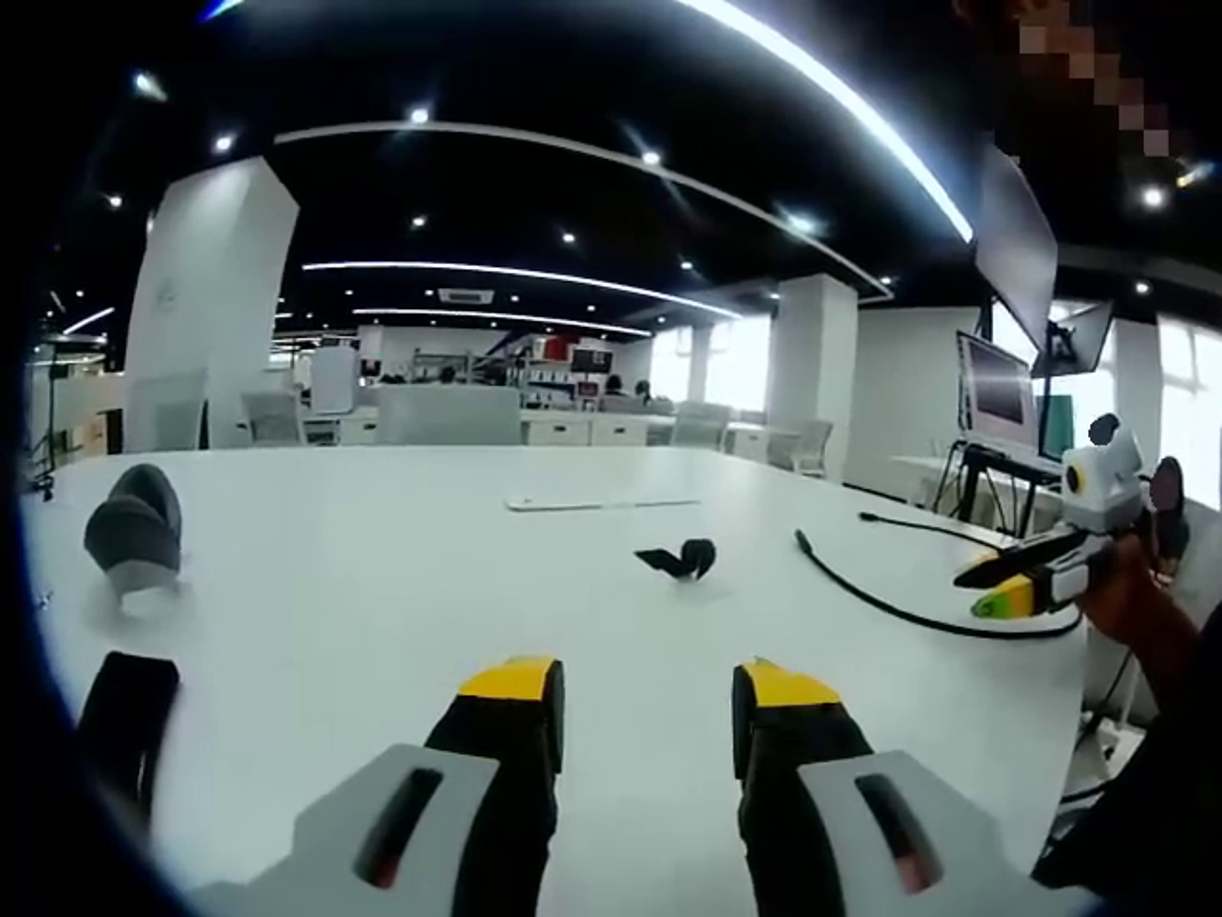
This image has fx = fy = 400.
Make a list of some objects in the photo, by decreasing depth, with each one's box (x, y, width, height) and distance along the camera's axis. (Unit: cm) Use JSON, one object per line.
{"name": "computer monitor", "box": [571, 348, 42, 26], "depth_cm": 561.6}
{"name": "gray office chair", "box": [790, 420, 44, 58], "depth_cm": 354.2}
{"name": "gray office chair", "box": [670, 401, 61, 50], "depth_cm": 287.9}
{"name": "white cabinet", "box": [525, 418, 65, 29], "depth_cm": 244.2}
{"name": "gray office chair", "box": [378, 386, 145, 59], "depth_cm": 101.7}

